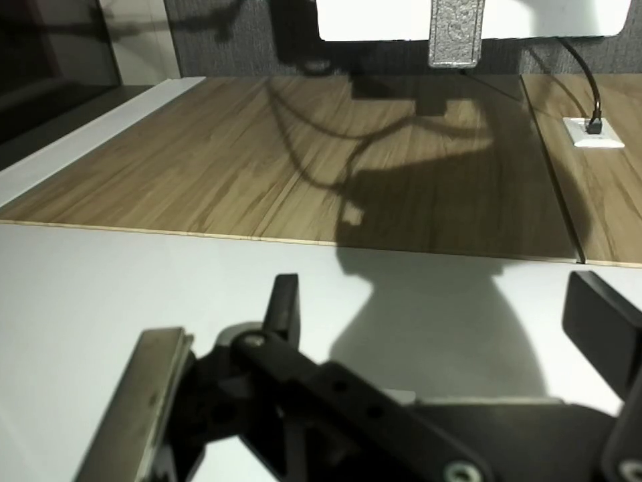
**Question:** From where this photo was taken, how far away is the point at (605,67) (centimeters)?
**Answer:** 130.3 centimeters

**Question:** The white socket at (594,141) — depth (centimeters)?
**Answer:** 89.8 centimeters

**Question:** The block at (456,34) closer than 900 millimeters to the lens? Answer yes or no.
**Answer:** Yes

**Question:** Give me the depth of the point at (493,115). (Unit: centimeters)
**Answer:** 106.5 centimeters

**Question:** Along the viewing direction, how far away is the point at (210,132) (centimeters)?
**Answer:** 114.5 centimeters

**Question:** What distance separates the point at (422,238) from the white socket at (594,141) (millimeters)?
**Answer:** 466 millimeters

